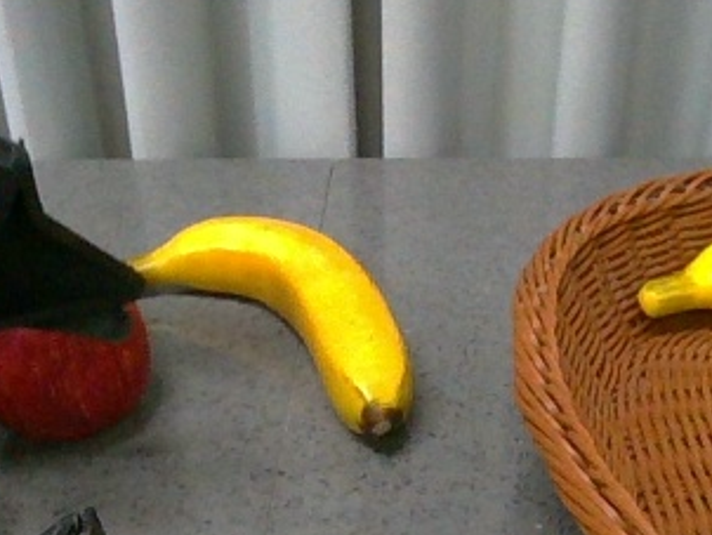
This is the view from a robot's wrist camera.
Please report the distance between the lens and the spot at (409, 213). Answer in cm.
Approx. 56.4 centimeters.

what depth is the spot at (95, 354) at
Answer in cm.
Approx. 34.8 centimeters.

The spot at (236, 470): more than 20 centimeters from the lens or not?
Yes.

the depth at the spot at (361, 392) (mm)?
Approx. 347 millimeters.

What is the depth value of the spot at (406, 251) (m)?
Approx. 0.516 meters.

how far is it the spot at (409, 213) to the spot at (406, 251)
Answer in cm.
Approx. 5.3 centimeters.

